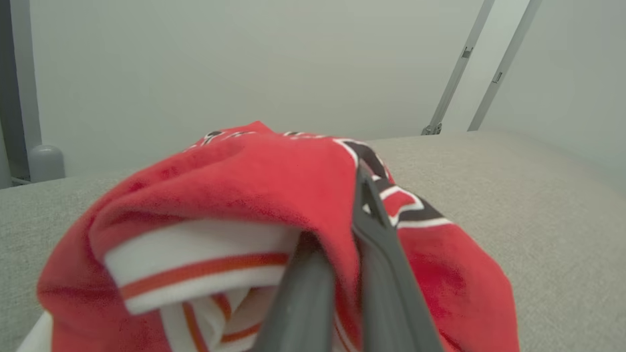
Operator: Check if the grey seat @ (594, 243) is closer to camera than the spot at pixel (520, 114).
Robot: yes
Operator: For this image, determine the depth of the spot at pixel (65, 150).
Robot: 51.2 centimeters
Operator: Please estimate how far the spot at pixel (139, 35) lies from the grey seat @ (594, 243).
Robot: 65.7 centimeters
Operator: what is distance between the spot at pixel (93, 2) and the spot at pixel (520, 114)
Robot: 104.1 centimeters
